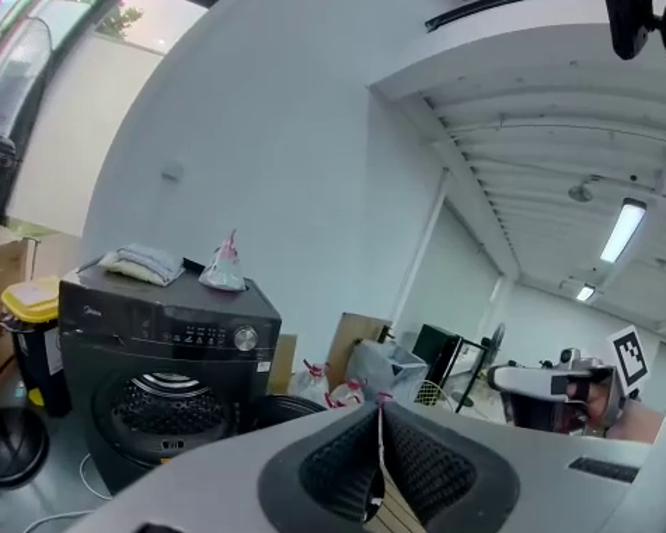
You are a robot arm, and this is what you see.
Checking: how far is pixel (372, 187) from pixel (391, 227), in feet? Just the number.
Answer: 1.3
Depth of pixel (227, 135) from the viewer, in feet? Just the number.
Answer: 3.5
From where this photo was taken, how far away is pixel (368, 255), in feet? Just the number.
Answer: 5.6
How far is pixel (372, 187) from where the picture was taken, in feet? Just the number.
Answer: 5.2
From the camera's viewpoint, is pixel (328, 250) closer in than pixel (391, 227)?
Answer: Yep
